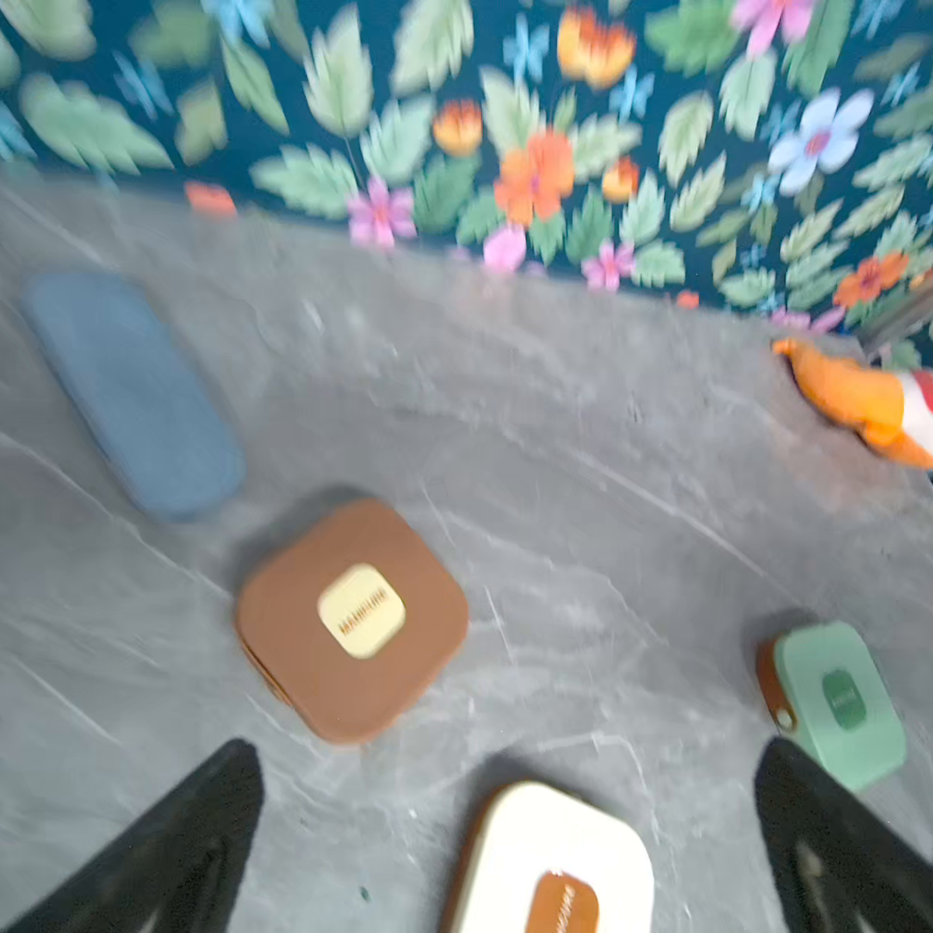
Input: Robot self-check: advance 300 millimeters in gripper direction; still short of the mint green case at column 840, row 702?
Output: No
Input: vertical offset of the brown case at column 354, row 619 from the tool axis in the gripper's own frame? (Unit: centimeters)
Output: 11.2 centimeters down
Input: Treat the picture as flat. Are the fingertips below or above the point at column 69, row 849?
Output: Above
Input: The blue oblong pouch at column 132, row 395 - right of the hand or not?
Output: No
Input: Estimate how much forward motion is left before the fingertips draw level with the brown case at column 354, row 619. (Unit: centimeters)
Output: ~16.1 centimeters
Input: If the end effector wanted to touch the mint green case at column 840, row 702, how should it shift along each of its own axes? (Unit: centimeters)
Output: 25.4 centimeters to the right, 25.1 centimeters down, 22.6 centimeters forward
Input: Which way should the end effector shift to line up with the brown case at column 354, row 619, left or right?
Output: Left
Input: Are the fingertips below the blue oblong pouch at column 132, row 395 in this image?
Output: Yes
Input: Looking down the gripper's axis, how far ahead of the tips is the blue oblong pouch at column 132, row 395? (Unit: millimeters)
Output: ~213 millimeters
